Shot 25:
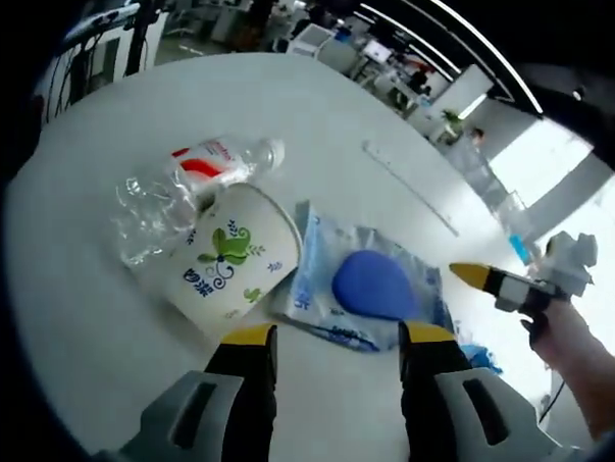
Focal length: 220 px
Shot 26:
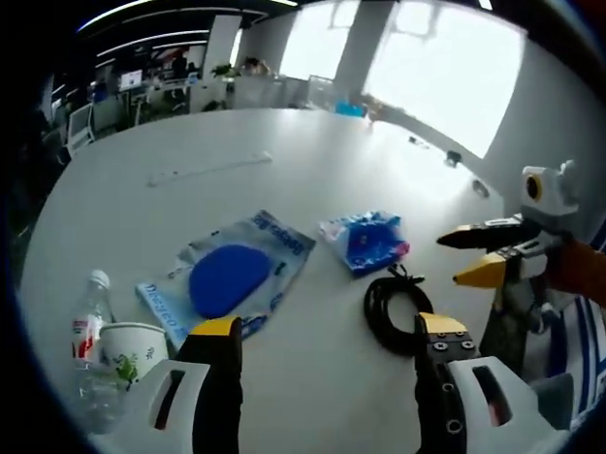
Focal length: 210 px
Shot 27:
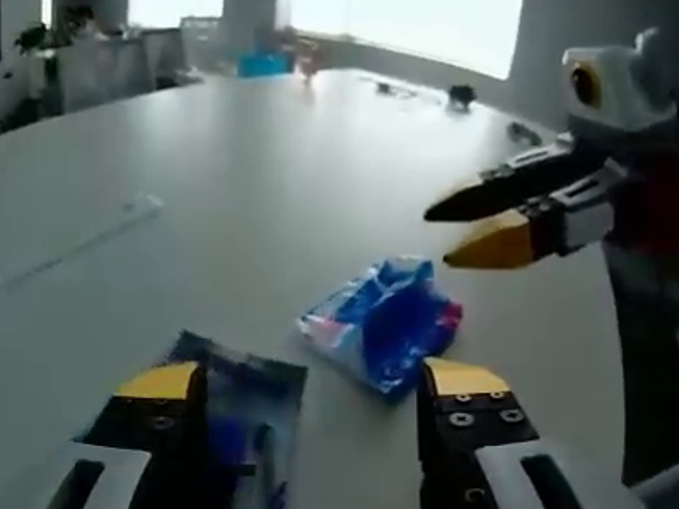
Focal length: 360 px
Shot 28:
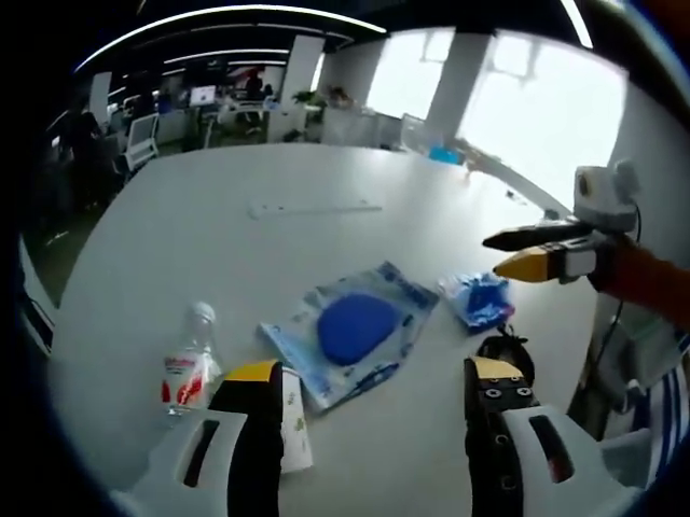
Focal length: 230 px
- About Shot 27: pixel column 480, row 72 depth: 1.823 m
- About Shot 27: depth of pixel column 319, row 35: 2.215 m
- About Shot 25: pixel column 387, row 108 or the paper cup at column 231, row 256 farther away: pixel column 387, row 108
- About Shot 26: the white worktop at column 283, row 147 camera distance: 0.549 m
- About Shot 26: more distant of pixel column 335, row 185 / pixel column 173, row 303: pixel column 335, row 185
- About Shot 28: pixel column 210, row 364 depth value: 0.142 m
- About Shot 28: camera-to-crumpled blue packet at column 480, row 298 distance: 0.333 m
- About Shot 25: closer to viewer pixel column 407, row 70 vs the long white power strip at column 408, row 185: the long white power strip at column 408, row 185
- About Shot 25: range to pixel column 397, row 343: 0.181 m
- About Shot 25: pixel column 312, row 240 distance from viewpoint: 0.191 m
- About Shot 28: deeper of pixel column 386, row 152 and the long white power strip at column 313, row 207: pixel column 386, row 152
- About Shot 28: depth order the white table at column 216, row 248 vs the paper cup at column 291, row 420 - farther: the white table
